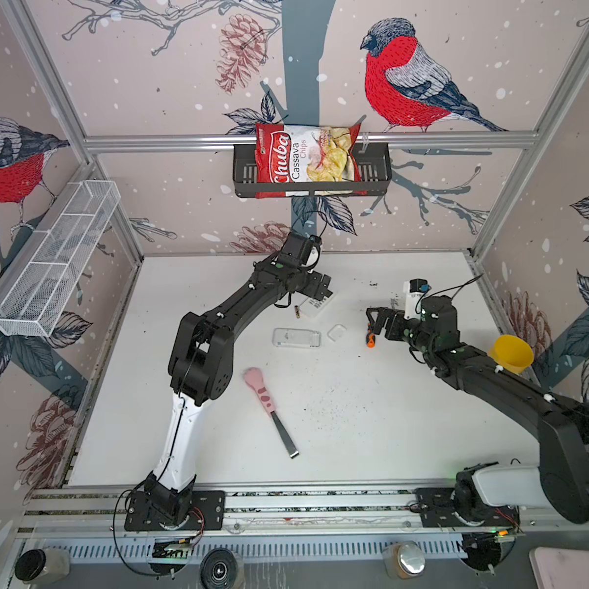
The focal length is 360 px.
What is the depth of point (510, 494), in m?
0.56
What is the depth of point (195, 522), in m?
0.73
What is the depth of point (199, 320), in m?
0.58
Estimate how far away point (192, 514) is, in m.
0.74
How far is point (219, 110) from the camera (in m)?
0.91
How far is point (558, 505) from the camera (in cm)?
45.2
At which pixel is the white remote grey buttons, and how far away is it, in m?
(282, 337), 1.006 m
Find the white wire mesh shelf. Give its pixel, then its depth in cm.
(55, 254), 80.3 cm
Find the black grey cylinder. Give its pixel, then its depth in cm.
(35, 565), 61.0 cm
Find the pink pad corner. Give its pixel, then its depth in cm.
(552, 568), 66.0 cm
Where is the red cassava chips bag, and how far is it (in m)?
(290, 159), 0.887 m
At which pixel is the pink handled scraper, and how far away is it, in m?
(254, 375), 0.930 m
